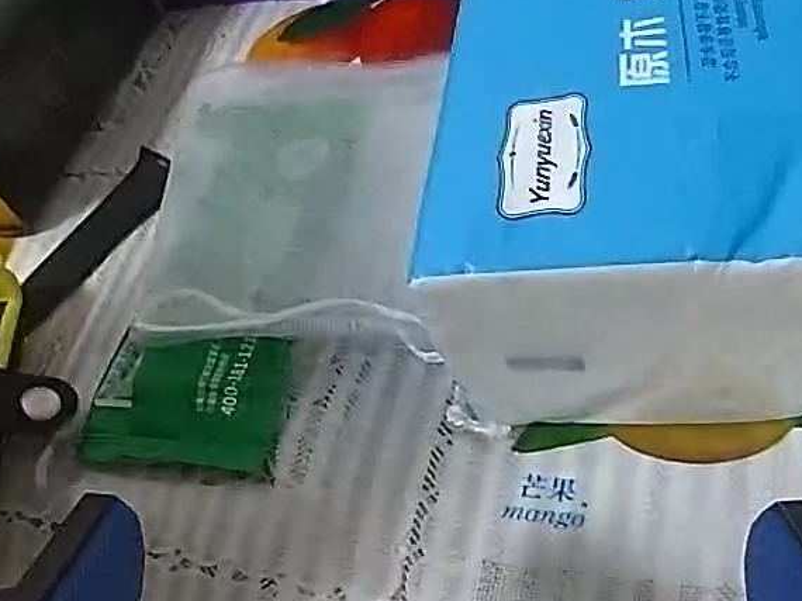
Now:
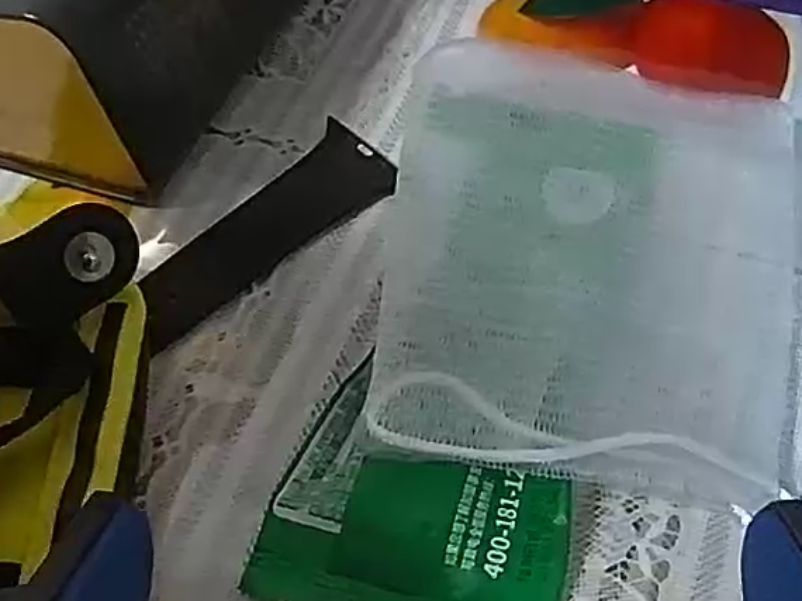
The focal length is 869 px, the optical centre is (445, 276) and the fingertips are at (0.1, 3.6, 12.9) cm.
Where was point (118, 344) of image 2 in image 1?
[1, 327]
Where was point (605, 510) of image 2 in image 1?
[316, 364]
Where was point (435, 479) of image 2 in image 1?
[189, 356]
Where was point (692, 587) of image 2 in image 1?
[376, 406]
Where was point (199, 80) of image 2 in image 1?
[48, 139]
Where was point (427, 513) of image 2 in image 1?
[183, 378]
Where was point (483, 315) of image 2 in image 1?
[225, 247]
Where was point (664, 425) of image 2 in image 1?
[348, 293]
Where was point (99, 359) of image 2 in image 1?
out of view
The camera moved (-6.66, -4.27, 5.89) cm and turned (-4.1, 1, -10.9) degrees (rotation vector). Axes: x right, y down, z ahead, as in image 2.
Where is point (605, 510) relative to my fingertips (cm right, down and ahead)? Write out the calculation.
Match in image 1: (316, 364)
Lens distortion: small
With the camera's turn undone = (316, 364) rotated by (4.1, -1, 10.9) degrees = (293, 275)
Parallax in x = 293 - 605 = -312 px
Pixels from centre = 293 - 445 = -152 px
Depth = (focal length * move right - pixels from centre * move ahead) / parallax = (869 * (-6.66) - (-152) * 5.89) / (-312) = (-5787.54 - (-895.28)) / (-312) = -4892.26 / (-312) = 15.7 cm
Right of the camera ≈ 3.0 cm
Down from the camera ≈ 4.4 cm
Offset = (right, down, depth) - fingertips = (3.0, 4.4, 15.7) - (0.1, 3.6, 12.9) = (2.9, 0.8, 2.8) cm
Would closing now pinch that exact spot? no
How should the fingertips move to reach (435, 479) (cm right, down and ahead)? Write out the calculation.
Match in image 1: (189, 356)
Lens distortion: small
With the camera's turn undone = (189, 356) rotated by (4.1, -1, 10.9) degrees = (168, 243)
Parallax in x = 168 - 435 = -267 px
Pixels from centre = 168 - 445 = -277 px
Depth = (focal length * move right - pixels from centre * move ahead) / parallax = (869 * (-6.66) - (-277) * 5.89) / (-267) = (-5787.54 - (-1631.53)) / (-267) = -4156.01 / (-267) = 15.6 cm
Right of the camera = (x - centre x) * depth / focal length = (435 - 445) * 15.6 / 869 = -0.2 cm
Down from the camera = (y - centre y) * depth / focal length = (479 - 276) * 15.6 / 869 = 3.6 cm
Offset = (right, down, depth) - fingertips = (-0.2, 3.6, 15.6) - (0.1, 3.6, 12.9) = (-0.3, 0.0, 2.7) cm
Would closing now pinch that exact spot? no
